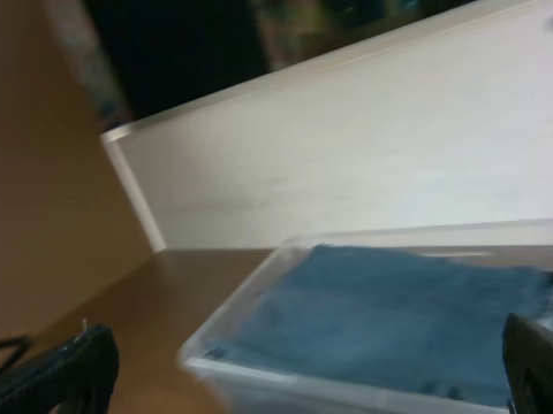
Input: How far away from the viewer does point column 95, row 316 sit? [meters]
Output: 0.883
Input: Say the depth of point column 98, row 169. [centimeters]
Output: 106.9
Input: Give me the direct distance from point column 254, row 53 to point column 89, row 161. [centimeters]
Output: 55.8
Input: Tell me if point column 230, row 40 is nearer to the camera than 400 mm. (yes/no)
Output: no
